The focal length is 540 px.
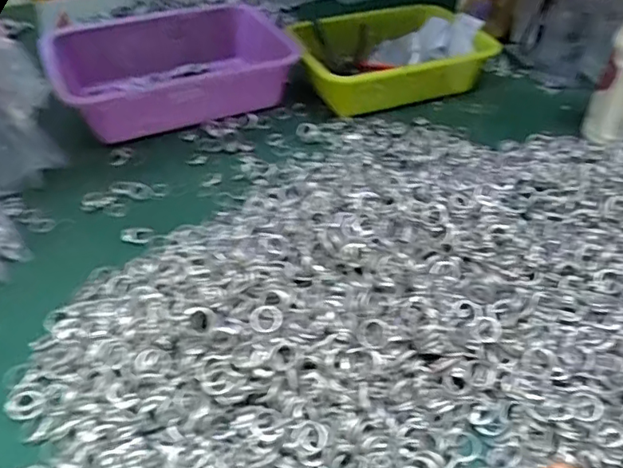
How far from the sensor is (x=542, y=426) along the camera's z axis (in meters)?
0.378

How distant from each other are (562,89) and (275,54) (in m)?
0.436

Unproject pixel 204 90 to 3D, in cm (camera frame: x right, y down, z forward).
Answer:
(-13.8, -18.5, 70.5)

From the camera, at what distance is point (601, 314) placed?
44.4 centimetres

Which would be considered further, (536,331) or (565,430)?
(536,331)

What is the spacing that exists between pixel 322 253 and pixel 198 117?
356 millimetres

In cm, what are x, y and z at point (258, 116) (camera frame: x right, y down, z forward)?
(-7.0, -15.7, 72.4)

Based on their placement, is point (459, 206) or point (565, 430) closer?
point (565, 430)

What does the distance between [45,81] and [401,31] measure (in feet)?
1.711

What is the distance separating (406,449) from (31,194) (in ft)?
1.532

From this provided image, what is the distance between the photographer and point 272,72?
696 millimetres

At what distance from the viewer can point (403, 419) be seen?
0.388 m

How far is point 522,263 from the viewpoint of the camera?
45.8 cm

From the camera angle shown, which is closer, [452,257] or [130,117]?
[452,257]

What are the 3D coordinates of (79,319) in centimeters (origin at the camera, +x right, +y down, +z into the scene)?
(-19.1, 7.0, 45.4)

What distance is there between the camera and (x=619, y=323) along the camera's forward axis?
0.438 m

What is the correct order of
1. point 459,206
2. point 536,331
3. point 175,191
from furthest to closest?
point 175,191 > point 459,206 > point 536,331

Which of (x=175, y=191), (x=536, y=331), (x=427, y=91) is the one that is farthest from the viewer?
(x=427, y=91)

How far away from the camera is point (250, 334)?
0.404 metres

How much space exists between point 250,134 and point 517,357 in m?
0.421

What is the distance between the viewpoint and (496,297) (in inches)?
17.15

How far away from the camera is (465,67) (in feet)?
2.409

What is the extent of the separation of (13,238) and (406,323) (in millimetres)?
385
